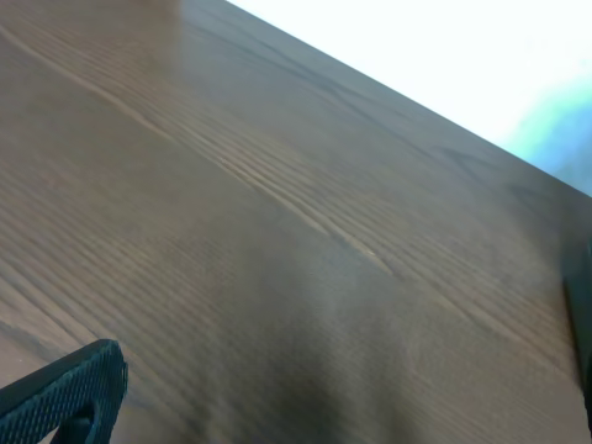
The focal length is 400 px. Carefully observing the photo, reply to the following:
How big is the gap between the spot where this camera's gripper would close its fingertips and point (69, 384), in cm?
5.0

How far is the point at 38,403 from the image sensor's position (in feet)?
0.217

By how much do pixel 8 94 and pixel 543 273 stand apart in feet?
1.681

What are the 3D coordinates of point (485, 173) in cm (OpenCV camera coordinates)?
(24.0, -6.2, 49.4)

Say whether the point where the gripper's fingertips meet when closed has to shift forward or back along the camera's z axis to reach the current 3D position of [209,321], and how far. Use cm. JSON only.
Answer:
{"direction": "forward", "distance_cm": 15.6}

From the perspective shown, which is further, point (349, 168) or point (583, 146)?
point (583, 146)

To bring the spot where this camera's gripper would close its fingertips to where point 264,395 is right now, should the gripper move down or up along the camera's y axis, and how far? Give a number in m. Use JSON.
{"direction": "down", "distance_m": 0.064}

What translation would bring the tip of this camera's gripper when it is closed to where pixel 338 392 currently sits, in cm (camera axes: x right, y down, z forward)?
(2.1, 7.0, 14.5)

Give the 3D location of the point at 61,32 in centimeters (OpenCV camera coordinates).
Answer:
(-25.0, -20.2, 43.8)

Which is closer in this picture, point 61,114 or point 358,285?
point 358,285

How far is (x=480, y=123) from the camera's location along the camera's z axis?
56.4cm

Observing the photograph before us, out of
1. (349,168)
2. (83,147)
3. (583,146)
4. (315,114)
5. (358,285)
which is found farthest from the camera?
(583,146)

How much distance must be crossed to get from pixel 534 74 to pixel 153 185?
19.14 inches

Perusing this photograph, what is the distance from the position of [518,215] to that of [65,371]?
1.573ft

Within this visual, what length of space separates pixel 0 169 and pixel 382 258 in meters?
0.290

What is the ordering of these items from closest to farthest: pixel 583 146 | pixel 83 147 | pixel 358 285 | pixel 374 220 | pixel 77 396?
1. pixel 77 396
2. pixel 358 285
3. pixel 83 147
4. pixel 374 220
5. pixel 583 146

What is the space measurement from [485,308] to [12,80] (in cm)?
45.0

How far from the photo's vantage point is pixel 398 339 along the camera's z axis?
28.0cm

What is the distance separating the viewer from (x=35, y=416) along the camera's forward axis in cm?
6.5

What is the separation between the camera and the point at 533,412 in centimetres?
26.6

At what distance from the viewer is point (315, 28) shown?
605 millimetres

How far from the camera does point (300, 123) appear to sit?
1.472ft

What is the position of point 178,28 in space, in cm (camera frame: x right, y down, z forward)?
(-15.2, -25.0, 52.7)

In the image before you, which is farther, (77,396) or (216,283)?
(216,283)

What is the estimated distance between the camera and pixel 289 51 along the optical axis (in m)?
0.579

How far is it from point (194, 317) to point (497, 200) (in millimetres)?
373

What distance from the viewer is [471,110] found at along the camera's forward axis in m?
0.560
